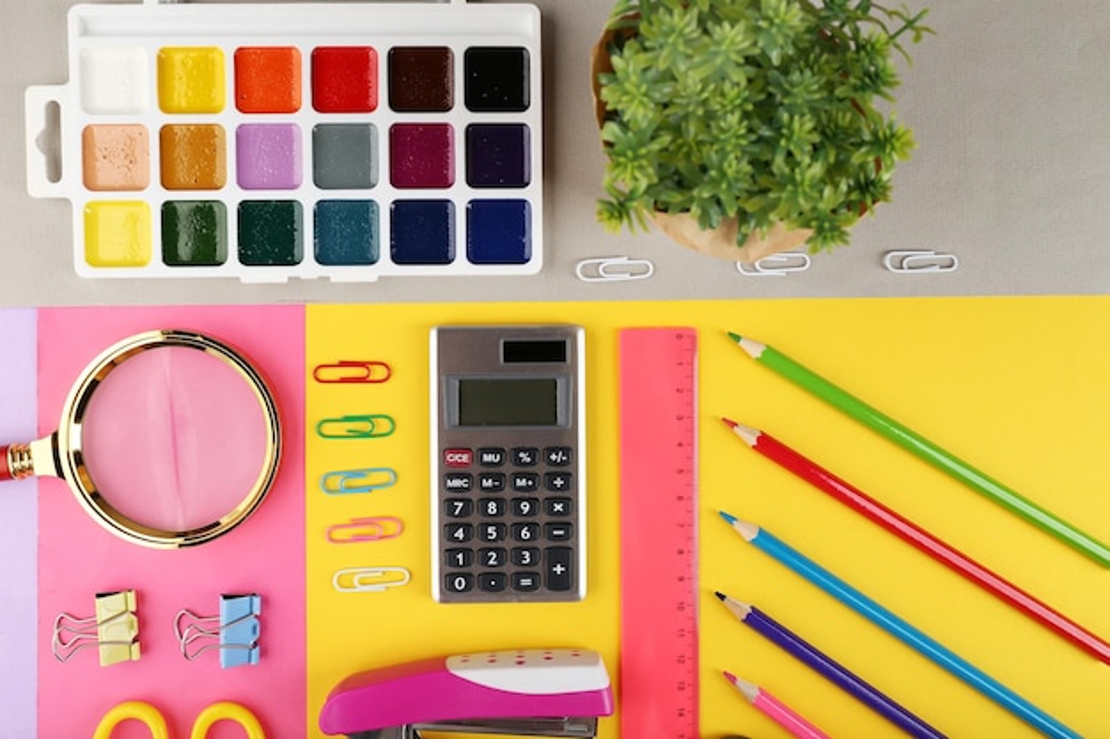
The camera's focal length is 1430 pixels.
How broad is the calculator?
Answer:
60 mm
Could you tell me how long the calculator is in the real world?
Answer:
107 mm
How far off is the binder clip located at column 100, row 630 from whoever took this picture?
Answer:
560 mm
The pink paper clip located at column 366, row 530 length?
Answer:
30 mm
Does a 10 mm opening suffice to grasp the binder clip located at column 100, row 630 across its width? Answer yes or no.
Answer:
No
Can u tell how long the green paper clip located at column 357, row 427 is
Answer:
32 mm
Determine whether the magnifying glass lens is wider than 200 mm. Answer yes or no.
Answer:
No
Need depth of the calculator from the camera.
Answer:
558 mm
